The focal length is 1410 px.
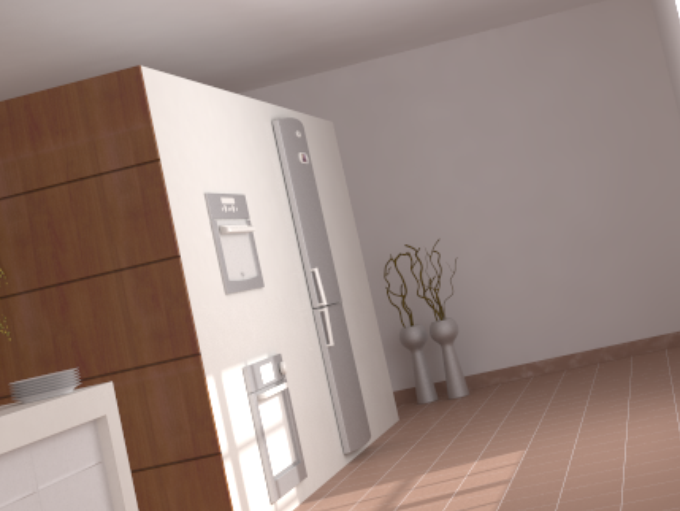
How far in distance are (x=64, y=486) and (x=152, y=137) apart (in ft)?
5.76

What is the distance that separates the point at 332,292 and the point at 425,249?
246cm

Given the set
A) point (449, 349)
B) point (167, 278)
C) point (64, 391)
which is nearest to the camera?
point (64, 391)

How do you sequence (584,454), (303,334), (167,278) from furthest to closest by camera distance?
(303,334)
(584,454)
(167,278)

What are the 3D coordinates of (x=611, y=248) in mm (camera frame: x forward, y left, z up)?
(9996, -1927, 52)

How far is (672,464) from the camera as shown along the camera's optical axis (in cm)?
546

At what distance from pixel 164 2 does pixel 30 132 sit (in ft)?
4.53

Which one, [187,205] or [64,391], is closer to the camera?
[64,391]

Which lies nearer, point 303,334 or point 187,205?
point 187,205

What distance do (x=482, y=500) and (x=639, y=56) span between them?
16.9 feet

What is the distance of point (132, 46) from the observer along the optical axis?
787 cm

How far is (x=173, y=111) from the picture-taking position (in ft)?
19.9

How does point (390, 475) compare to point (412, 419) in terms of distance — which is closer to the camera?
point (390, 475)

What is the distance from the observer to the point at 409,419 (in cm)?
916

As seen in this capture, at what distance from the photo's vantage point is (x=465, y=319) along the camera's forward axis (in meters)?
10.2

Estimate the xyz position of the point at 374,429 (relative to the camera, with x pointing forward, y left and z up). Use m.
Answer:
(8.54, -0.21, -1.03)

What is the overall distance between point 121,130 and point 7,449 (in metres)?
2.01

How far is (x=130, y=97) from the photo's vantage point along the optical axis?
18.9ft

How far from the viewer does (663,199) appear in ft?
32.5

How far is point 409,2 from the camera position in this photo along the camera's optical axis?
27.5 ft

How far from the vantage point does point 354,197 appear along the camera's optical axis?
1038 centimetres

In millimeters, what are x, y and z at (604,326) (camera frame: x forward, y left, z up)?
(10025, -1878, -496)

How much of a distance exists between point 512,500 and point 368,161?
5150 mm
